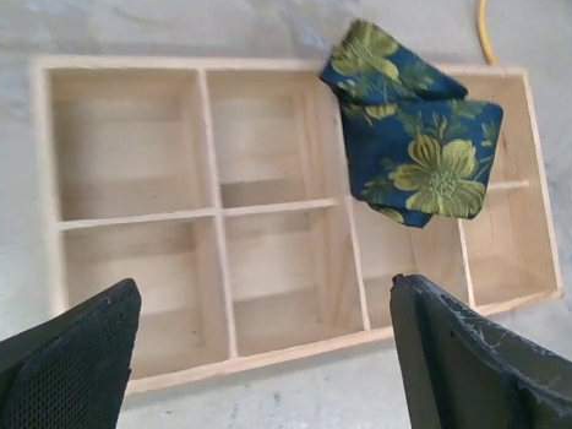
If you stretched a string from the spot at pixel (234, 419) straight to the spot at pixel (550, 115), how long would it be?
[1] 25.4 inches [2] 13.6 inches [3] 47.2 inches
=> 2
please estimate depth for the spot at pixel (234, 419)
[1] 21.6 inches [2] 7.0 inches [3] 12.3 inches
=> 3
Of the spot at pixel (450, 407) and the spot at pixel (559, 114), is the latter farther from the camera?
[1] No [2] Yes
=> 2
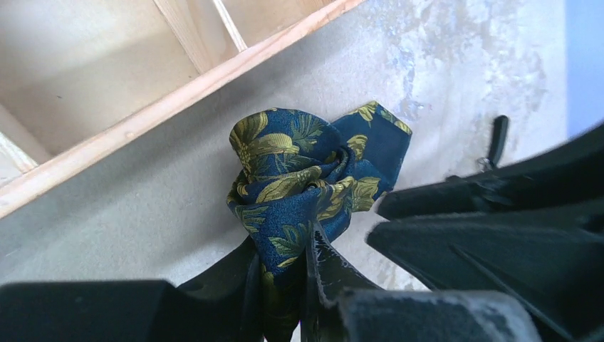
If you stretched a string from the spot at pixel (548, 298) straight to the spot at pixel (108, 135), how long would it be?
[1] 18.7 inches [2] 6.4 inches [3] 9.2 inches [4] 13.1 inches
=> 2
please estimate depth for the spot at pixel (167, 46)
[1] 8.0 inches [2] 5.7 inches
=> 2
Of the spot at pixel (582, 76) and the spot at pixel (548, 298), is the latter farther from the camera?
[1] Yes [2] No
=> 2
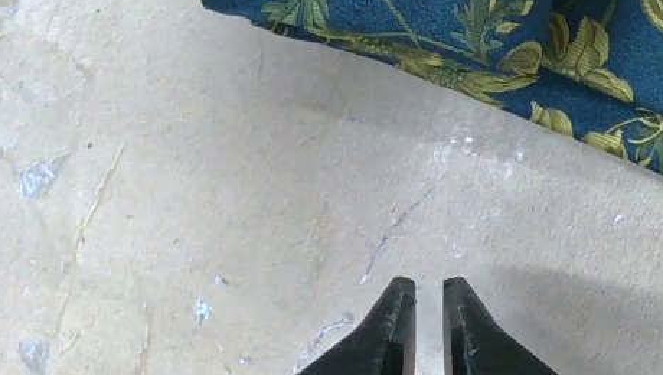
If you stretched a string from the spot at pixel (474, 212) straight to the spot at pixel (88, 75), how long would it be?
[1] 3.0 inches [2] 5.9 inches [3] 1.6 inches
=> 2
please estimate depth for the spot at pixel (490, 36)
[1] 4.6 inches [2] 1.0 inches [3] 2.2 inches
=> 1
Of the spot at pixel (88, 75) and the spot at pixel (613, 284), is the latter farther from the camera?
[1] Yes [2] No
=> 2
